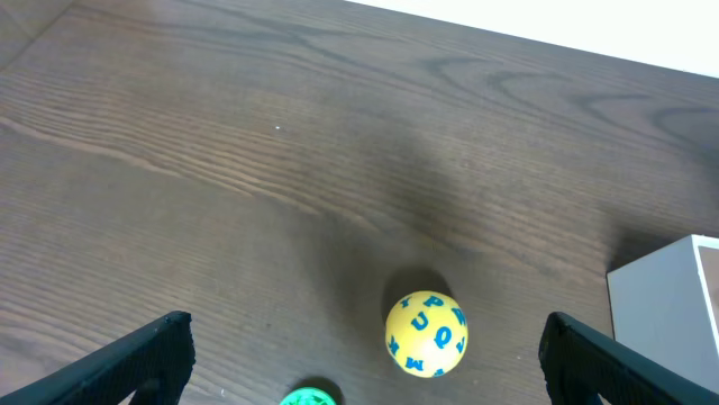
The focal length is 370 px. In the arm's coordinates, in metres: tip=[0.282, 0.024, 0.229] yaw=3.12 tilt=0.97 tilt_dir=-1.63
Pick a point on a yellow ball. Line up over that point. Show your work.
Yellow ball: pixel (425, 320)
Where the gripper would land: (345, 384)
Error right in the picture ~ 0.056 m
Error up in the picture ~ 0.039 m
Picture right, in the arm's axes = (cos(yaw), sin(yaw)) = (cos(3.12), sin(3.12)) = (-1.000, 0.022)
Picture up, in the arm's axes = (-sin(yaw), cos(yaw)) = (-0.022, -1.000)
Move = error right * picture right + error up * picture up = 0.056 * (-1.000, 0.022) + 0.039 * (-0.022, -1.000) = (-0.057, -0.038) m
New position = tip + move = (0.282, 0.024) + (-0.057, -0.038) = (0.225, -0.014) m
Length of the move = sqrt((-0.057)**2 + (-0.038)**2) = 0.069 m
Lined up before moving (within 0.02 m)? 0.069 >= 0.02, so no
